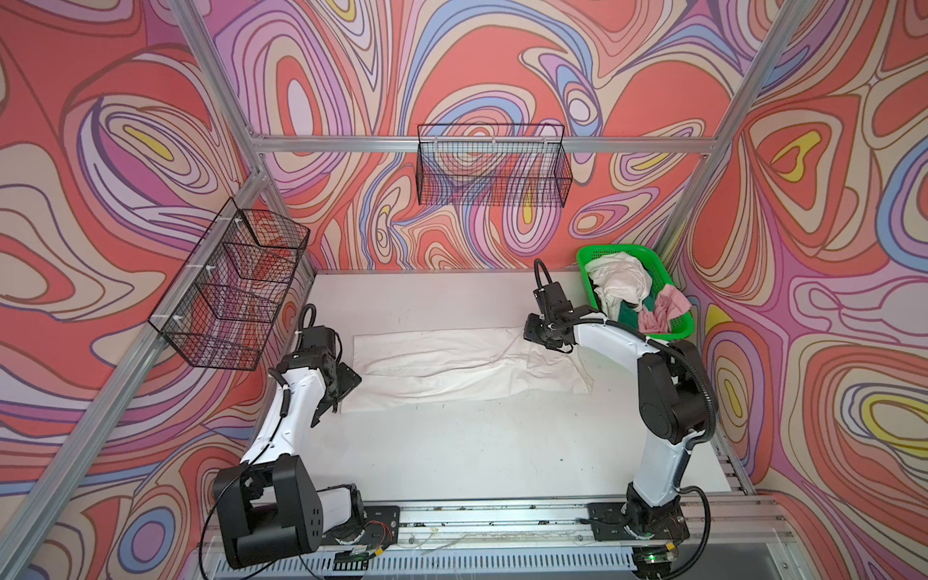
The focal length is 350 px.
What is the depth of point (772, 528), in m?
0.746
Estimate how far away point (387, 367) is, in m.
0.990
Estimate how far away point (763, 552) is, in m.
0.723
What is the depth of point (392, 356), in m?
1.010
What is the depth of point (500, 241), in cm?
120.3
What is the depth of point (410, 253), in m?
1.224
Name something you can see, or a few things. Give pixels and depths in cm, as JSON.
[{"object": "pink cloth in basket", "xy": [670, 303], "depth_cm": 103.8}, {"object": "white cloth in basket", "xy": [615, 278], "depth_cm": 106.4}]
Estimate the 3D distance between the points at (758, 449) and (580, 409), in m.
0.400
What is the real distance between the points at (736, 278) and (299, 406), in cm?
99.6
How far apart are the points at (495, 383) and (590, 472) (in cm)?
30.6
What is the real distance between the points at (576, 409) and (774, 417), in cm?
41.3
